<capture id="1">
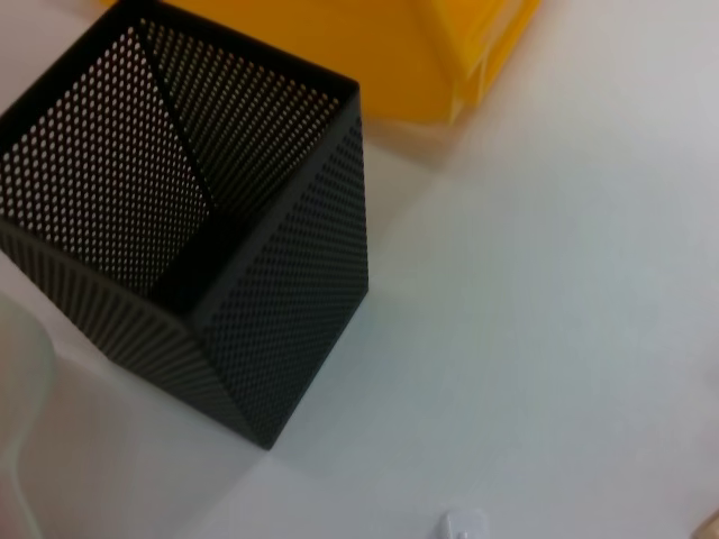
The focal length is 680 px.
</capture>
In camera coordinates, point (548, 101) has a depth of 29.8 cm.
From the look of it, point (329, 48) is 26.3 cm from the camera.
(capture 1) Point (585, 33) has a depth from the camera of 31.6 cm.
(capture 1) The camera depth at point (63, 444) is 23.5 cm.
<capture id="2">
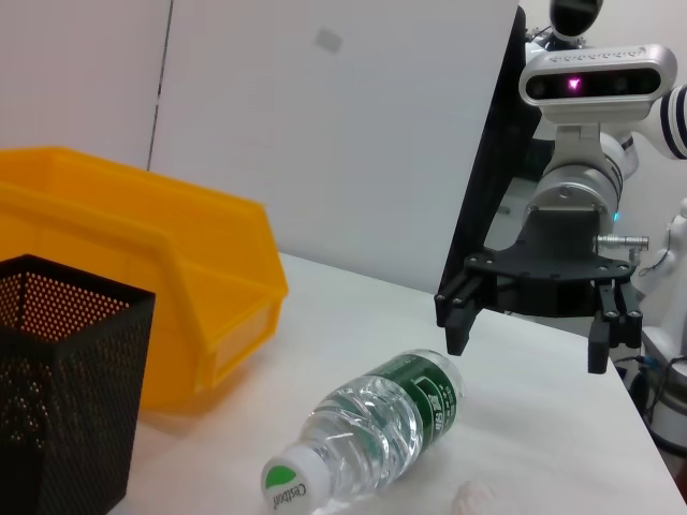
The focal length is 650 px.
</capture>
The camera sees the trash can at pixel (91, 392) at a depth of 27.1 cm.
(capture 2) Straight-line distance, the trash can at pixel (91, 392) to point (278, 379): 23.0 cm.
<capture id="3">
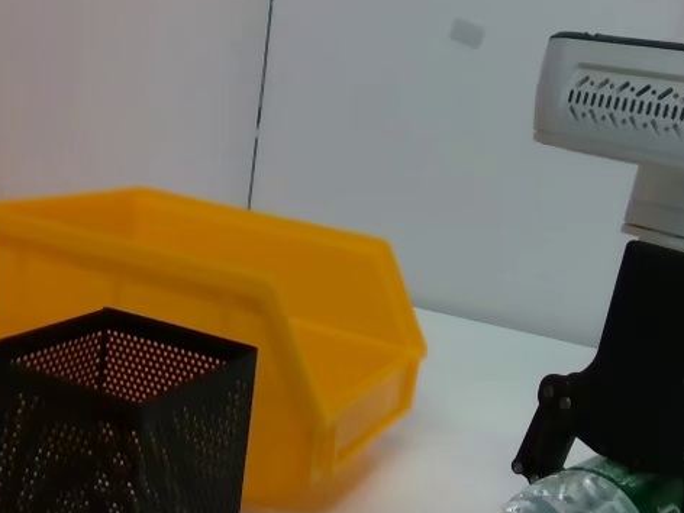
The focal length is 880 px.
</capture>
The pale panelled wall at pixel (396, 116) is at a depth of 83.4 cm.
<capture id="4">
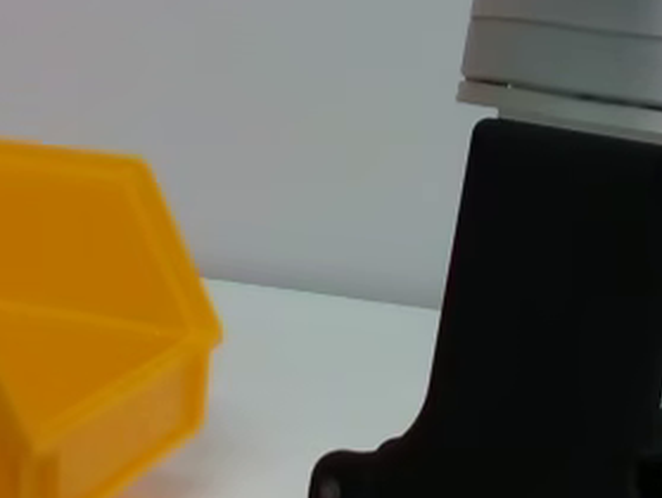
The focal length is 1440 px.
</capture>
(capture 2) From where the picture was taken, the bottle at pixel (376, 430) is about 35.5 cm away.
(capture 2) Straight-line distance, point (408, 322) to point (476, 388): 13.7 cm.
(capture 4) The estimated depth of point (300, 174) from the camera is 84.4 cm.
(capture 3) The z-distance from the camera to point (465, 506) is 46.7 cm.
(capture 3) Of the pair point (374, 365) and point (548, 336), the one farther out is point (548, 336).
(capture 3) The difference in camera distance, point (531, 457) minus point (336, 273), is -12.6 cm.
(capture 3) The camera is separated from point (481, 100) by 80.4 cm.
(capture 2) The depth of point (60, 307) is 31.6 cm.
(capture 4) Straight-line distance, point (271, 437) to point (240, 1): 32.1 cm.
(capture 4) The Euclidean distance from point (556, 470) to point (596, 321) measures 2.3 cm.
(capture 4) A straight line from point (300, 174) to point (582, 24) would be 64.6 cm long.
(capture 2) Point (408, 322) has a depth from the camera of 67.7 cm.
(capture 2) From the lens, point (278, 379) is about 49.2 cm away.
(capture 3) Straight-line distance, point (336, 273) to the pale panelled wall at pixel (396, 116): 34.7 cm.
